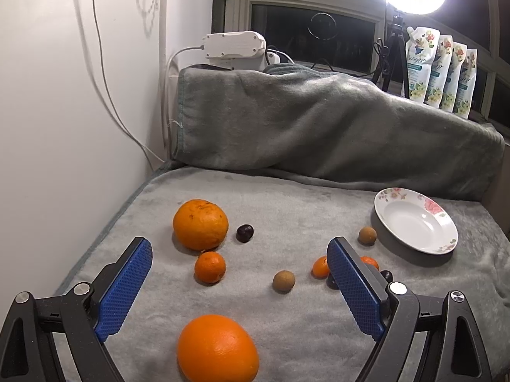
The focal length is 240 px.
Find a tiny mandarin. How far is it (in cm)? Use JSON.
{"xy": [320, 266], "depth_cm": 26.1}
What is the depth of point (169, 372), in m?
0.152
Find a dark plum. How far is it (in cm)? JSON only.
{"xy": [244, 233], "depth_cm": 31.4}
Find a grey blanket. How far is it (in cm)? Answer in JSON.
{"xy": [321, 322], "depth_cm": 20.5}
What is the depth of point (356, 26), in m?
0.923
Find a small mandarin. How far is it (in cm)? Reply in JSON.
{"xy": [209, 266], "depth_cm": 24.4}
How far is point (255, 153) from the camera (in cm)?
44.7
